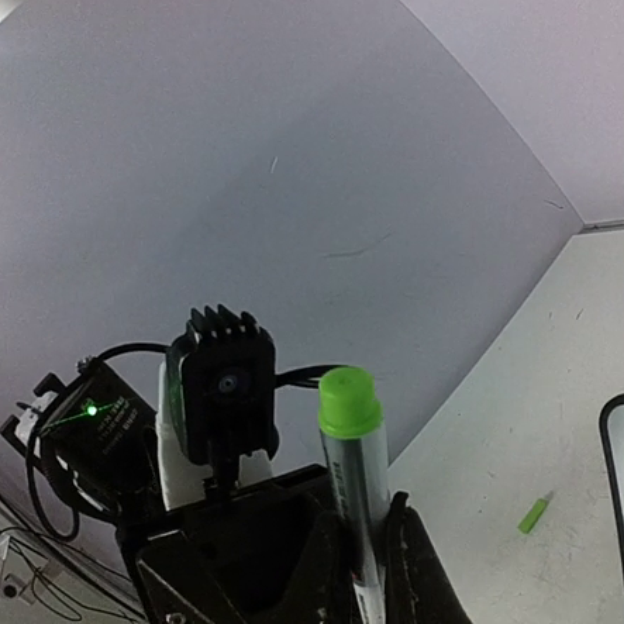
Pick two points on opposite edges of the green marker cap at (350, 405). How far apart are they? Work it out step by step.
Real size: about 1.2 cm
Edge pixels: (350, 366), (350, 438)
Size in pixels = 438 - 366 = 72 px
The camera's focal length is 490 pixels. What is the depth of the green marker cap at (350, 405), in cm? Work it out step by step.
Depth = focal length * real size / size in pixels = 490 * 1.2 / 72 = 8.2 cm
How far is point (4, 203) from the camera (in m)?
0.573
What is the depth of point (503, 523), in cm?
47.6
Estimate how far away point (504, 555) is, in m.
0.437
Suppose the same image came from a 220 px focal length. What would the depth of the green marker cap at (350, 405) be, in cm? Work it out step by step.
Depth = focal length * real size / size in pixels = 220 * 1.2 / 72 = 3.7 cm
